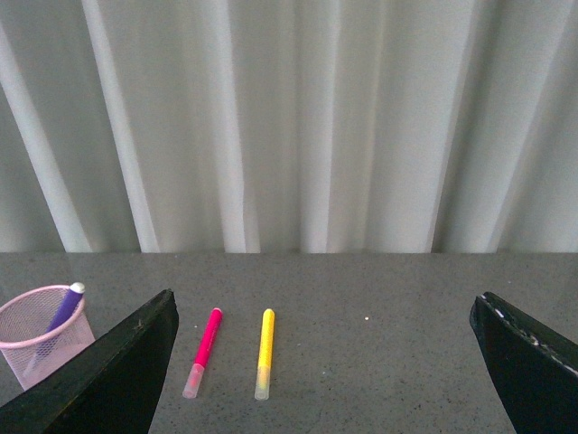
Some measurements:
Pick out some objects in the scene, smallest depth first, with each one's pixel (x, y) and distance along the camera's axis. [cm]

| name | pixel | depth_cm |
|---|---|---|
| pink mesh cup | [32, 353] | 34.7 |
| purple marker | [75, 292] | 37.7 |
| yellow marker | [265, 359] | 42.9 |
| pink marker | [201, 359] | 43.2 |
| gray curtain | [152, 126] | 55.7 |

